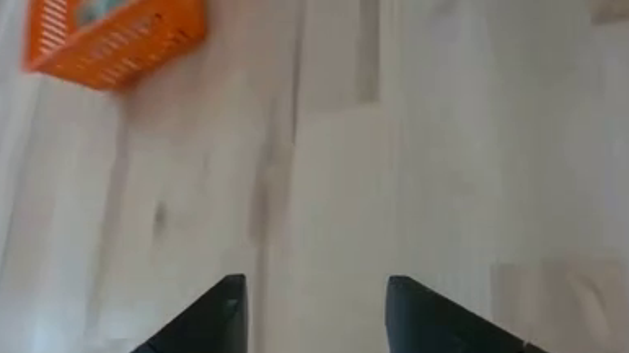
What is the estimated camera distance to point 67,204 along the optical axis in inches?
12.93

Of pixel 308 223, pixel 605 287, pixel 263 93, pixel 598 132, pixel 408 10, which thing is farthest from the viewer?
pixel 263 93

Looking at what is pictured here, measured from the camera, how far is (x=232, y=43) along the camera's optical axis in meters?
0.313

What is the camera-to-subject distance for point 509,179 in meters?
0.211

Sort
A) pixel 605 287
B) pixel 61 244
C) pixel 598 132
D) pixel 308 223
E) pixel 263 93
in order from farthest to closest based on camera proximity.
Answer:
pixel 61 244 > pixel 263 93 > pixel 308 223 > pixel 598 132 > pixel 605 287

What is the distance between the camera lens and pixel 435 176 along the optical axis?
225 millimetres

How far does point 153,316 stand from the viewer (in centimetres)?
26.3

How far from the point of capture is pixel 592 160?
0.200 metres

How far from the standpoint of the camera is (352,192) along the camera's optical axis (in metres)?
0.239

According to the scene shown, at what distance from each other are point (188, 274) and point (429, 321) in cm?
20.0

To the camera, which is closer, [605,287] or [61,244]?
[605,287]

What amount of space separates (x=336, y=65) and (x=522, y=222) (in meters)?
0.120

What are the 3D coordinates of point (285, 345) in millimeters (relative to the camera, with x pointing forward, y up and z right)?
(225, -74, -13)

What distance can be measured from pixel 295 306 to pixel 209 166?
3.80 inches

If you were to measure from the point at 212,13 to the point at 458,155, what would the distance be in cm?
18.7

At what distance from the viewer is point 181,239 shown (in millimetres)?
274

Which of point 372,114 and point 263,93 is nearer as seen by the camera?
point 372,114

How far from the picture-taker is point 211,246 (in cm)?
26.4

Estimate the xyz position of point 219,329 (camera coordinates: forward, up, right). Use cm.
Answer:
(7.8, -2.3, -1.4)

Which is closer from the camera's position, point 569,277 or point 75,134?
point 569,277

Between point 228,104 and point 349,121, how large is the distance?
0.077 m

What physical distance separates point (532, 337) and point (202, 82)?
220 mm

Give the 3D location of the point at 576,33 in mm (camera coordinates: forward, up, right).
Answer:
(222, 57, 103)
